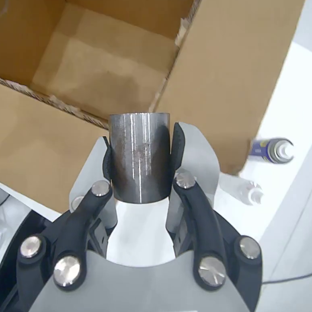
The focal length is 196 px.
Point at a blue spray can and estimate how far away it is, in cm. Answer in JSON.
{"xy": [270, 150], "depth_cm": 30.7}
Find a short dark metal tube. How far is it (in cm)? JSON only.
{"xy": [138, 154], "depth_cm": 10.2}
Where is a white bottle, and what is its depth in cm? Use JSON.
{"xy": [249, 190], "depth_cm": 29.0}
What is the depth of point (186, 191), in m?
0.08
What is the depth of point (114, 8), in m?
0.38
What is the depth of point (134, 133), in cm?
10.2
